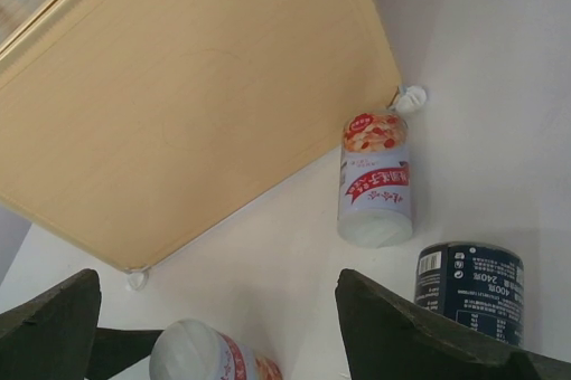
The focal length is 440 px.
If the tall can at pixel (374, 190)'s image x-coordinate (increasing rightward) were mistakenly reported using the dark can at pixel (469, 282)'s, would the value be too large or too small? Too large
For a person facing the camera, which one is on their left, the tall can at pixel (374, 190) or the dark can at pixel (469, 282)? The dark can
